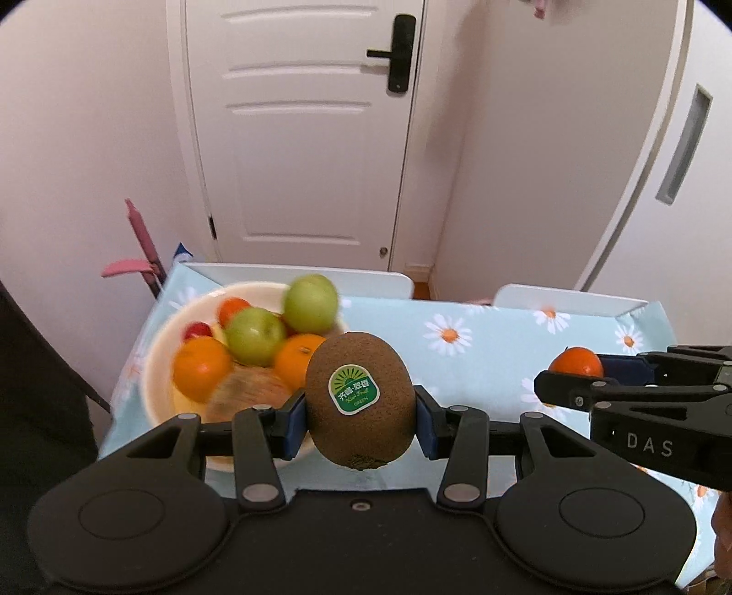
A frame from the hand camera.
Looking at the gripper camera image, is the kiwi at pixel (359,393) narrower than 2.1cm? Write 1 for yes and 0 for no. 0
Toward which side of the frame must the kiwi be moved to get to the large orange at pixel (201,362)? Say left or right. left
Which direction, right or left, gets the red tomato-like fruit at pixel (578,360) over to the white bowl at pixel (161,403)? left
If the robot picked up the white bowl at pixel (161,403) and set it down at the kiwi, would the object move farther from the camera or closer to the camera? closer
